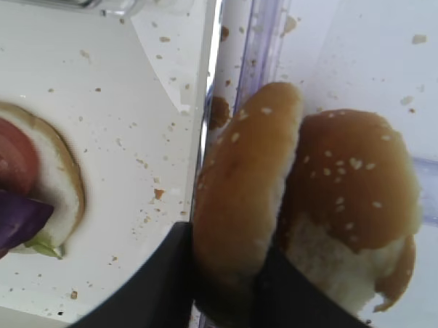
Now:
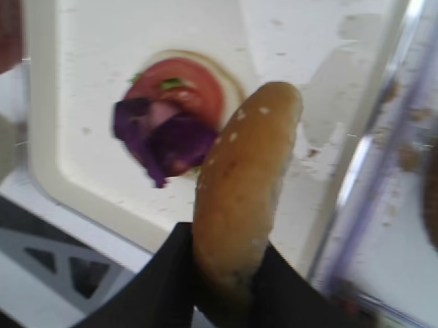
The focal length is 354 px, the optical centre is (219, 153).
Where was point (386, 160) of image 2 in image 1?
hidden
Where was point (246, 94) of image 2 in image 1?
[70, 141]
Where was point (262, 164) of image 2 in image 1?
moved
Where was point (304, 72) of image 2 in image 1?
[127, 106]
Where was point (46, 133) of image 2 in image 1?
out of view
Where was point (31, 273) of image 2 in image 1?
out of view
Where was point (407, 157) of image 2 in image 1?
hidden
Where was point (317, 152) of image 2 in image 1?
[166, 191]
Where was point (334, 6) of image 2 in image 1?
[135, 29]
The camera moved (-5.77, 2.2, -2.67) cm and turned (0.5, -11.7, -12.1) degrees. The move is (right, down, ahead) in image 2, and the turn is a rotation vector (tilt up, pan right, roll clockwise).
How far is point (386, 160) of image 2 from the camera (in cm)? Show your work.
Same point in image 1: hidden, so can't triangulate
Estimated depth: about 22.1 cm
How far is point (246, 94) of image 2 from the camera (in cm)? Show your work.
Same point in image 1: (70, 141)
Lens distortion: small
Without the rotation = (70, 141) rotated by (-0.5, 11.7, 12.1) degrees = (154, 123)
Disparity in x = 154 - 246 = -92 px
Pixels from centre = 154 - 219 = -65 px
Depth = (focal length * move right - pixels from centre * move ahead) / disparity = (354 * (-5.77) - (-65) * (-2.67)) / (-92) = (-2042.58 - 173.55) / (-92) = -2216.13 / (-92) = 24.1 cm
